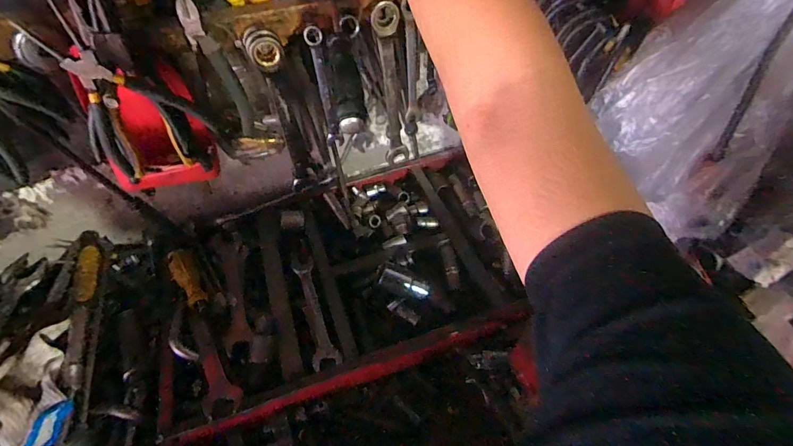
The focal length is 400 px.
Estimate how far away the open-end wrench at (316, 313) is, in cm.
59.1
